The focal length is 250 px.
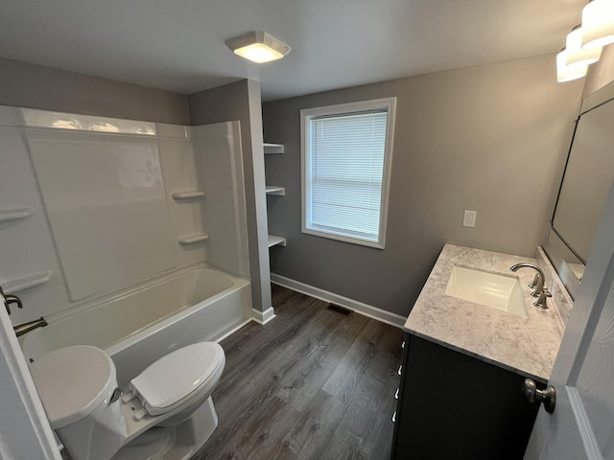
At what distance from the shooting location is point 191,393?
124 centimetres

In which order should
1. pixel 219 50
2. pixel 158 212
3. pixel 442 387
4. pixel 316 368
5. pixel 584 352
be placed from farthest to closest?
pixel 158 212, pixel 316 368, pixel 219 50, pixel 442 387, pixel 584 352

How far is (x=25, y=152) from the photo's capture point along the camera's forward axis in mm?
1557

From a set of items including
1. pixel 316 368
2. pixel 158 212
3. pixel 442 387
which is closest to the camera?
pixel 442 387

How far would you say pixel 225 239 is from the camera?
7.98 ft

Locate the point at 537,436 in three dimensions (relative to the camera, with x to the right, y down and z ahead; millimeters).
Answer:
(685, 614, 741)

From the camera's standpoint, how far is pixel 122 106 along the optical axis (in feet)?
6.46

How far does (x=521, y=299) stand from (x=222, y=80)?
7.94ft

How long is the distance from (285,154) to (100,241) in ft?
5.94

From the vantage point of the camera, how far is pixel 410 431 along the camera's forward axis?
43.3 inches

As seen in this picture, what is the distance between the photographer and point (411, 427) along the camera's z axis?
3.59 feet

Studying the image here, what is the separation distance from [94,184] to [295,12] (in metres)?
1.84

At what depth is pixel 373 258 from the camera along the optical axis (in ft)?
7.83

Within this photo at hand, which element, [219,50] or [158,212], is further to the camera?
[158,212]

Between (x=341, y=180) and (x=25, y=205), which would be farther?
(x=341, y=180)

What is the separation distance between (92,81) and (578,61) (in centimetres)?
278

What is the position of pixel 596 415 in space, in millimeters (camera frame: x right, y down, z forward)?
(566, 363, 489)

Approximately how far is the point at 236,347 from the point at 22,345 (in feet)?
4.31

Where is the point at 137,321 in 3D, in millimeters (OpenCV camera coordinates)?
(-1488, 805, 2193)

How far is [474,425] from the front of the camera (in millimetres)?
954

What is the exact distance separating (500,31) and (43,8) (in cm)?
201

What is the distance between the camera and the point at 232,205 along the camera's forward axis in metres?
2.24

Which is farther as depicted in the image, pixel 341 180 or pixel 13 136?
pixel 341 180
